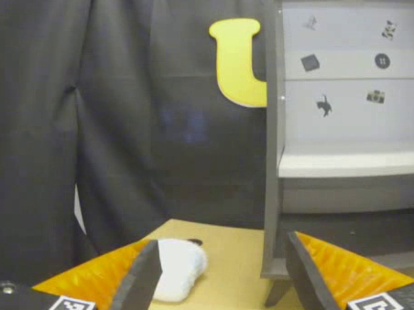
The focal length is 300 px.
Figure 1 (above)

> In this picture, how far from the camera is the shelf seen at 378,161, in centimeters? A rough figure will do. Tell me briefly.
Depth: 42 cm.
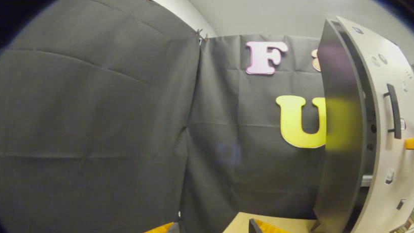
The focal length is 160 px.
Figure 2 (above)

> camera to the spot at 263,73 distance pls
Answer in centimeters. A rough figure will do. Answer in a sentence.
I'd say 98 cm.
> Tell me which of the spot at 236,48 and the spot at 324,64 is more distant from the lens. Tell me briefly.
the spot at 236,48
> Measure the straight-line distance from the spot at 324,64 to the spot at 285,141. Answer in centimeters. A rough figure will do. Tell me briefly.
roughly 51 cm
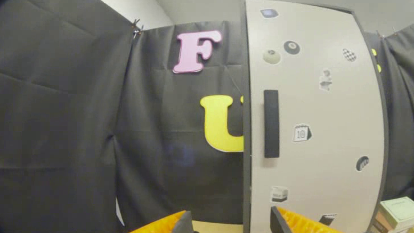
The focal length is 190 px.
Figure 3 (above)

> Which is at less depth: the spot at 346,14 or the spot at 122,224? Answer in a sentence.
The spot at 346,14 is closest.
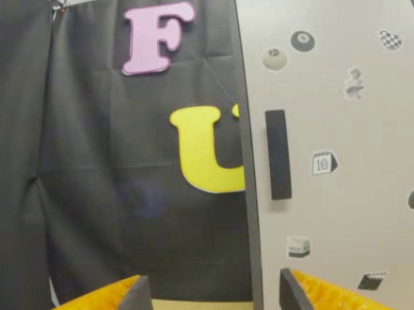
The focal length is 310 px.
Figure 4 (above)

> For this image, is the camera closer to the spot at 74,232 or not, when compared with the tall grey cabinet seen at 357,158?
no
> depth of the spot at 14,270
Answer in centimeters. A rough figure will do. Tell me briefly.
Around 81 cm.
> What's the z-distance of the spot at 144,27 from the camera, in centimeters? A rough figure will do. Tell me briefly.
Around 111 cm.
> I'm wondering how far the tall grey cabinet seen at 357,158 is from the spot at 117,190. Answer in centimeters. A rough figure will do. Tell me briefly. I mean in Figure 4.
~83 cm
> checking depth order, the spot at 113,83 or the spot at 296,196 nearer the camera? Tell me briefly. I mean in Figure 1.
Closer: the spot at 296,196
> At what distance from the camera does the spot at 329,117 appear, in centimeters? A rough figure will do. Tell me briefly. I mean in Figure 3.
33 cm, roughly.
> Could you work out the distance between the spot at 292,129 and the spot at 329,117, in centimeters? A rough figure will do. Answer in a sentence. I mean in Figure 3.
I'd say 9 cm.
